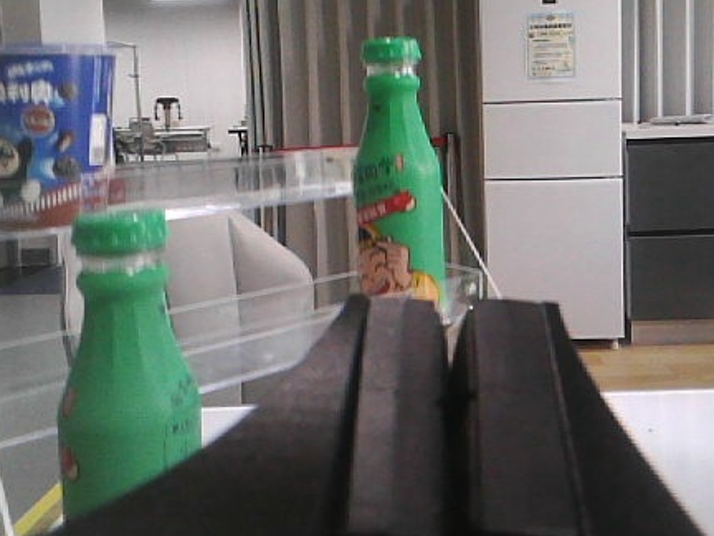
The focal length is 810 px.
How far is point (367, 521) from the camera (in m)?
0.07
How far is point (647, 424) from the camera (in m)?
0.86
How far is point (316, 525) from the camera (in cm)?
6.8
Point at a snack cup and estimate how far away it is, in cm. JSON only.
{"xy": [35, 101], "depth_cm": 48.0}
